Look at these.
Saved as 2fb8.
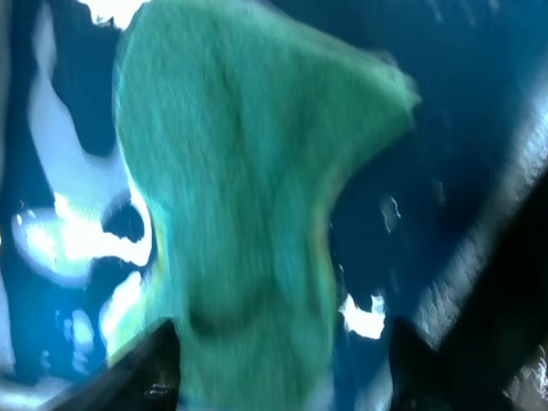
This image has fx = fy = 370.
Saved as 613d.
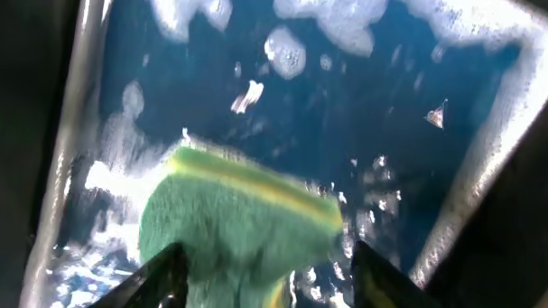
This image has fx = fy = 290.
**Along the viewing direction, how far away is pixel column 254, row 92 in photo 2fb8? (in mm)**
102 mm

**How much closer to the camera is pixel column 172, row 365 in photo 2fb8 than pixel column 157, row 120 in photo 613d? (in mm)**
22 mm

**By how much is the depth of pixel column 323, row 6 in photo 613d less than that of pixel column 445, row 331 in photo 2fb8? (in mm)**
37 mm

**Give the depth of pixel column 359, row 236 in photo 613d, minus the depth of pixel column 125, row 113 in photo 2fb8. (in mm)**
20 mm

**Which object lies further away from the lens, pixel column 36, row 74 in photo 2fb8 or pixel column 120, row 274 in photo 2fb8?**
pixel column 120, row 274 in photo 2fb8

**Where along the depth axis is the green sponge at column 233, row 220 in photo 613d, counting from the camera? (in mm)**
99 mm

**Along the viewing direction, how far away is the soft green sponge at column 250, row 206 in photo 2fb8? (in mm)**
110 mm

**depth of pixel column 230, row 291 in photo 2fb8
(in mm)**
116 mm

